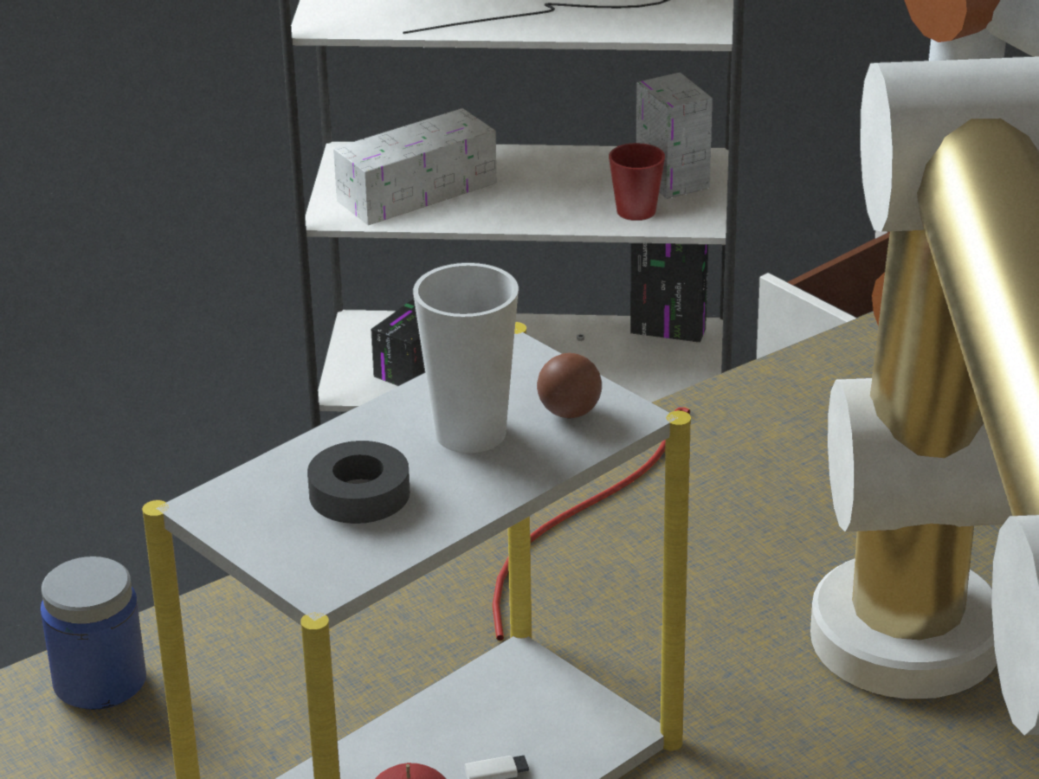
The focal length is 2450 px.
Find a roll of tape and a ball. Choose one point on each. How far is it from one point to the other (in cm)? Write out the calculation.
Roll of tape: at (362, 496), depth ≈ 150.8 cm
Ball: at (569, 385), depth ≈ 158.3 cm
Gap across the image ≈ 14.6 cm
Depth gap = 158.3 − 150.8 = 7.5 cm
Total distance = √(gap across the image² + depth gap²) = √(14.6² + 7.5²) = 16.4 cm
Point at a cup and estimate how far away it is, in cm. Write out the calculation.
Position in the image: (467, 351)
Opposite edges: (461, 263), (490, 448)
Size in pixels = √((490 − 461)² + (448 − 263)²) = 187 px
Real size ≈ 12.0 cm
Distance from the camera = focal length × real size ÷ size in pixels = 2450 × 12.0 ÷ 187 = 157.2 cm
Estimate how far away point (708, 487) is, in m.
2.028
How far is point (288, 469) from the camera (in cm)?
156.7
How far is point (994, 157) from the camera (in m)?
1.485
